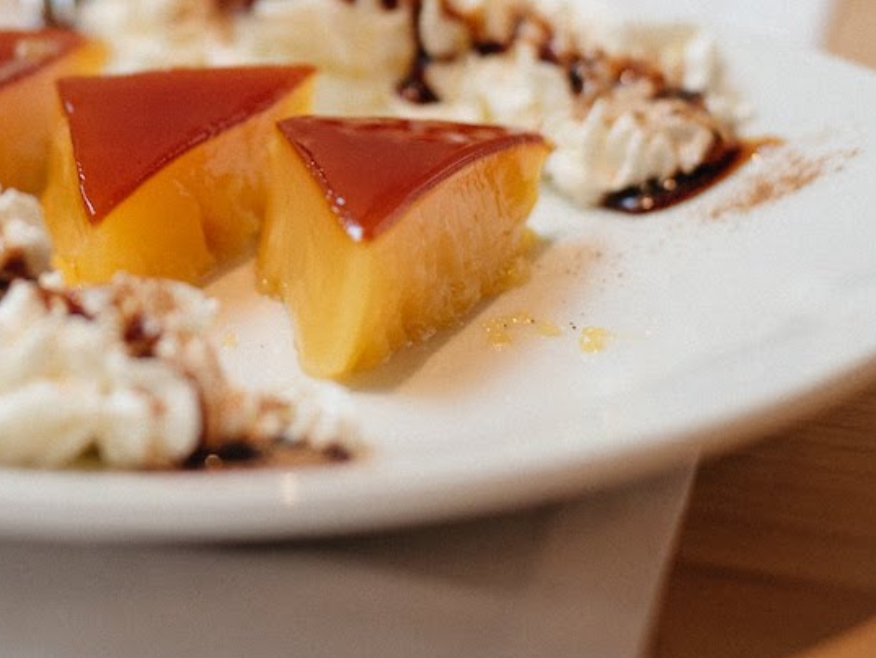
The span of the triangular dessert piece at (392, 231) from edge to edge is 40 mm.
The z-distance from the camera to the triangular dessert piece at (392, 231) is 353 mm.
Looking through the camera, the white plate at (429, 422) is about 342 mm away.
